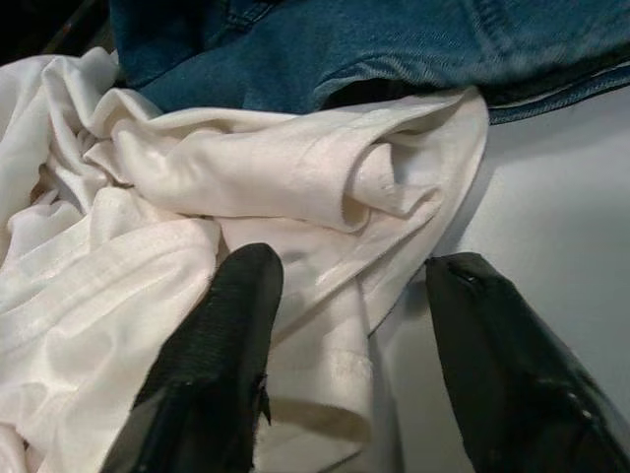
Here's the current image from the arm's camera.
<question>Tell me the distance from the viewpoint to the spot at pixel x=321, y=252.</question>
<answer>Roughly 119 mm.</answer>
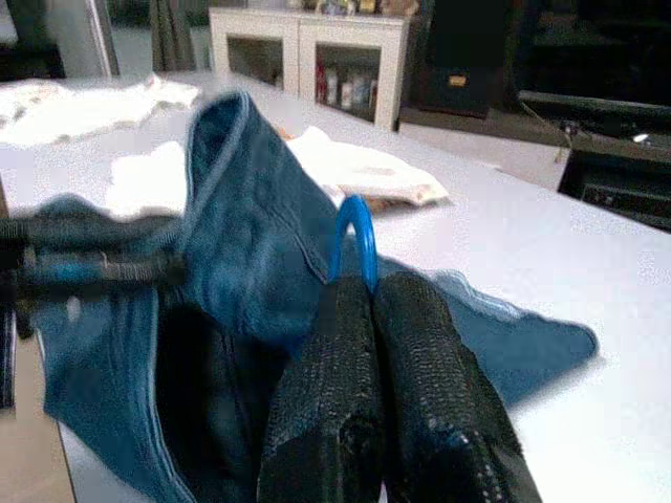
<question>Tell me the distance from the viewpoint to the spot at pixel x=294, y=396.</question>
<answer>Roughly 61 mm.</answer>
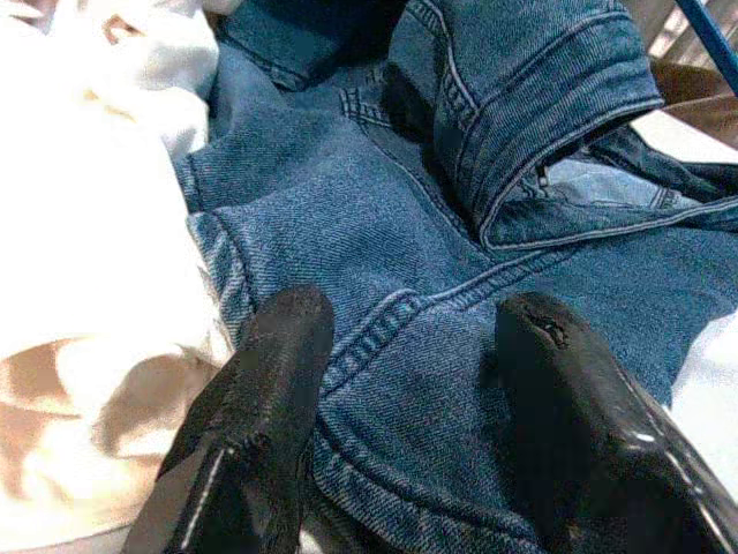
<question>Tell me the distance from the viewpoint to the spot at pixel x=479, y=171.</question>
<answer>Roughly 163 mm.</answer>
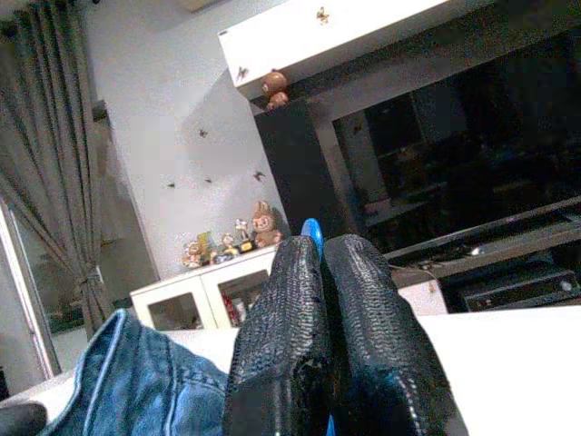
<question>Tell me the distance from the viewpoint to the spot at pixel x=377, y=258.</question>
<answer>Roughly 85 mm.</answer>
